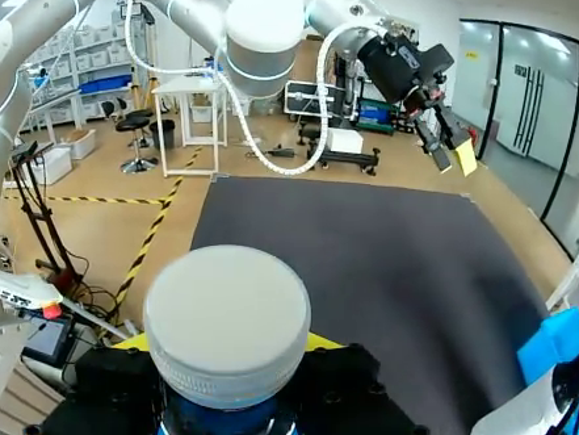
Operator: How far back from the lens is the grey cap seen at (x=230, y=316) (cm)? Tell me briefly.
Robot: Along the camera's viewing axis, the grey cap seen at (x=230, y=316) is 6.7 centimetres out.
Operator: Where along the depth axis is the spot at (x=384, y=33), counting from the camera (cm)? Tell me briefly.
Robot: From where the picture was taken, the spot at (x=384, y=33) is about 25.9 centimetres away.
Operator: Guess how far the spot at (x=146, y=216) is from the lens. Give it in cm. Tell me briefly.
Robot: From the viewpoint of this photo, the spot at (x=146, y=216) is 162.3 centimetres away.
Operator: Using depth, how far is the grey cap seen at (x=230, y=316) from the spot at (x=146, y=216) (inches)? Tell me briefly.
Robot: Between the grey cap seen at (x=230, y=316) and the spot at (x=146, y=216), the distance is 70.8 inches.
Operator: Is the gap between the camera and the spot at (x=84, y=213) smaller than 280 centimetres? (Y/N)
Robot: Y
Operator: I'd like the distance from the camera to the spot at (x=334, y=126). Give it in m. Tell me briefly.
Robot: Seen from the camera, the spot at (x=334, y=126) lies at a depth of 2.484 metres.
